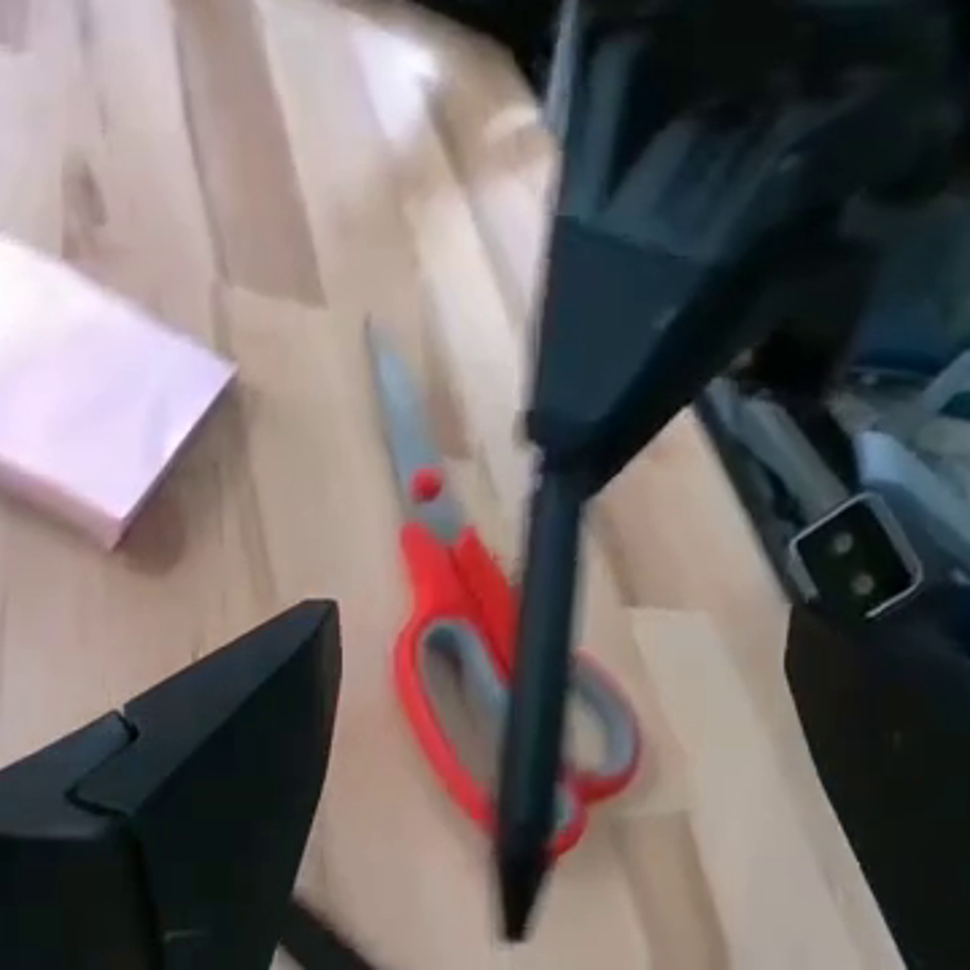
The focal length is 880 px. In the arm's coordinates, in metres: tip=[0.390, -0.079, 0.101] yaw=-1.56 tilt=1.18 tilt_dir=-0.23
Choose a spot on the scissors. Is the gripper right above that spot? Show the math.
Scissors: pixel (459, 629)
Spot straight below the gripper: (268, 922)
Offset right in the image ≈ 0.037 m
Offset up in the image ≈ 0.082 m
Image right, in the arm's axes = (cos(yaw), sin(yaw)) = (cos(-1.56), sin(-1.56)) = (0.011, -1.000)
Image up, in the arm's axes = (-sin(yaw), cos(yaw)) = (1.000, 0.011)
Move = offset right · image right + offset up · image up = 0.037 · (0.011, -1.000) + 0.082 · (1.000, 0.011) = (0.082, -0.036) m
Target = tip + move = (0.390, -0.079) + (0.082, -0.036) = (0.472, -0.115) m
Length of the move = √(0.082² + (-0.036)²) = 0.090 m
Lined up (within 0.02 m)? 0.090 ≥ 0.02, so no
